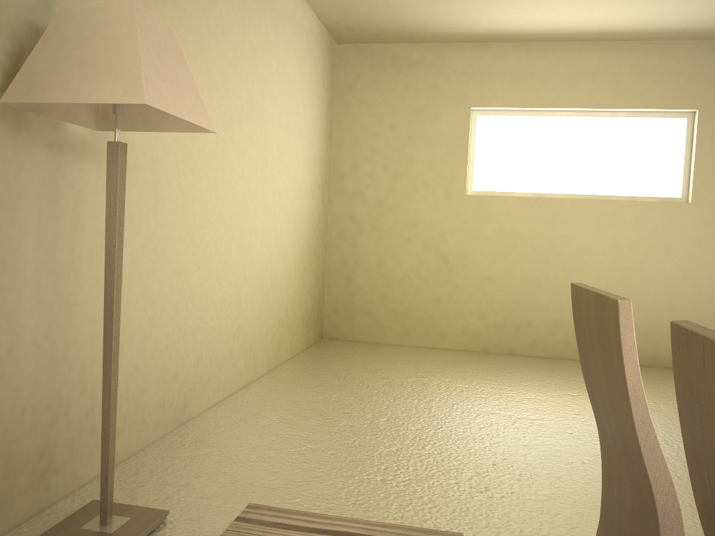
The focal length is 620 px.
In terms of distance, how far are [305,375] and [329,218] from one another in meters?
2.07

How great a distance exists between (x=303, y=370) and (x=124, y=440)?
2.16 metres

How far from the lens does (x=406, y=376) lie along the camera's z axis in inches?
191

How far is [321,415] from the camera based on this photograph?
3.70 m

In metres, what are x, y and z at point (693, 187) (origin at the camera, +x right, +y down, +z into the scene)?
(3.06, -0.73, 5.64)

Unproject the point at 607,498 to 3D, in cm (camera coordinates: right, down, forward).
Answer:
(47, 44, 117)

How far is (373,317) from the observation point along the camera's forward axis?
20.6 ft

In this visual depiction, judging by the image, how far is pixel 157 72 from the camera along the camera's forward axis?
6.38 ft

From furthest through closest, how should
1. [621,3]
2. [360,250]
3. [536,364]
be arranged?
[360,250]
[536,364]
[621,3]

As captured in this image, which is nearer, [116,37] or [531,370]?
[116,37]

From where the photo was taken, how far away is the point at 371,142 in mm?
6201

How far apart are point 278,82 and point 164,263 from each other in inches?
81.2

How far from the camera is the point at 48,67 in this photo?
1.91 m

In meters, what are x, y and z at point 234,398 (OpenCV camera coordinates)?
(-0.79, 0.84, 3.99)

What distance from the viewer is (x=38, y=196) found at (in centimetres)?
219

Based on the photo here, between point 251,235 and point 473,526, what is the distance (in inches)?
98.7

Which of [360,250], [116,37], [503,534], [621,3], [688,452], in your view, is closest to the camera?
[688,452]

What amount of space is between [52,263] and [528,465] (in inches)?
91.6

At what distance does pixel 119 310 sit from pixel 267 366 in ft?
8.75

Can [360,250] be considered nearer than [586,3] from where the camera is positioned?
No

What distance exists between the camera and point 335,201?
6.30 meters

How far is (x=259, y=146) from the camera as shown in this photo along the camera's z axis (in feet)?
14.0

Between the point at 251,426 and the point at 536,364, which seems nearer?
the point at 251,426
